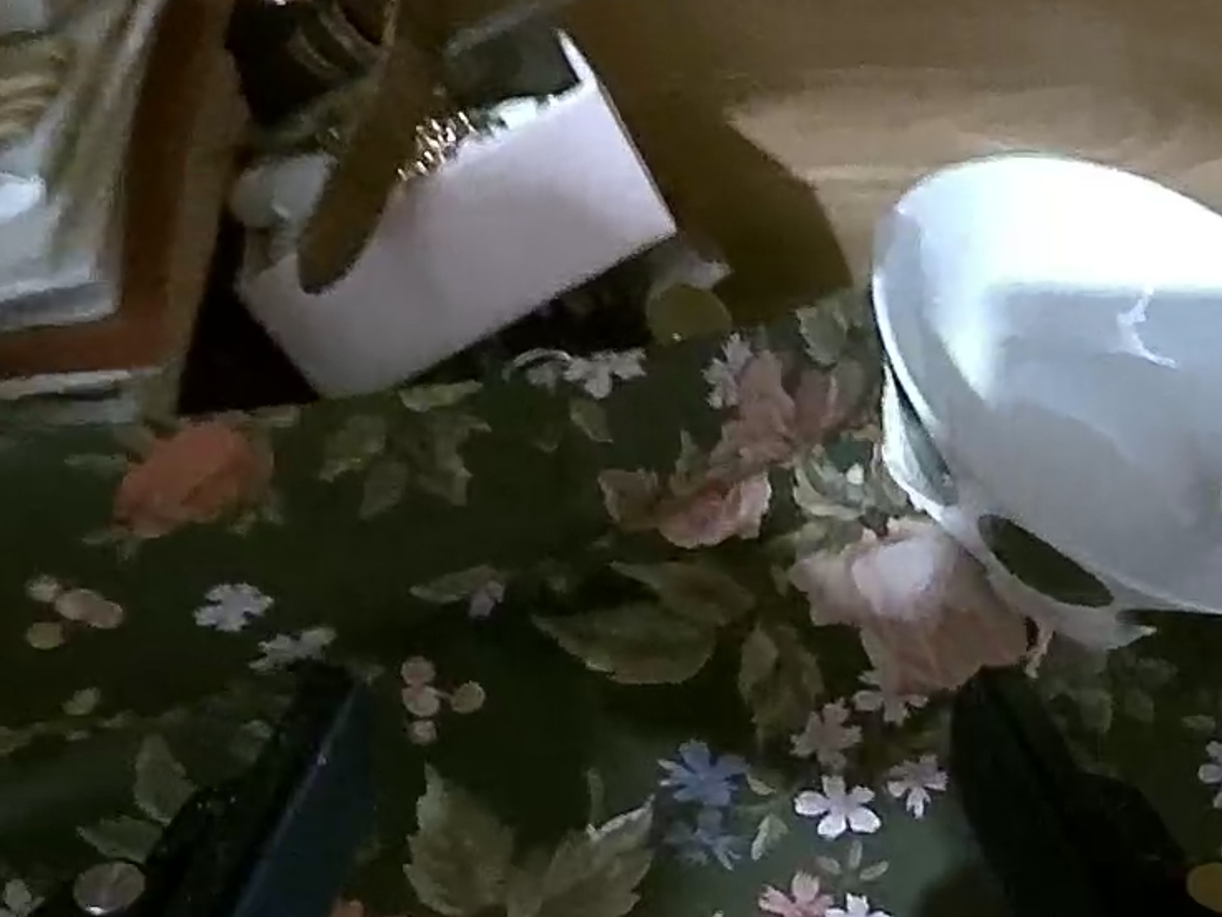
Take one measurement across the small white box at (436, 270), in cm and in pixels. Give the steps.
Physical size ≈ 6.9 cm
Edges: (302, 371), (624, 129)
Apparent size = √((624 − 302)² + (371 − 129)²) = 403 px
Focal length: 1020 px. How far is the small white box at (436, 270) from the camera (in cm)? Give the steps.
Distance from the camera = focal length × physical size ÷ apparent size = 1020 × 6.9 ÷ 403 = 17.5 cm
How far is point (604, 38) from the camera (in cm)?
22.2
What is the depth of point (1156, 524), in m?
0.24
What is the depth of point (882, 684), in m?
0.21
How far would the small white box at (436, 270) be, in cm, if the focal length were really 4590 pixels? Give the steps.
Distance from the camera = focal length × physical size ÷ apparent size = 4590 × 6.9 ÷ 403 = 78.6 cm
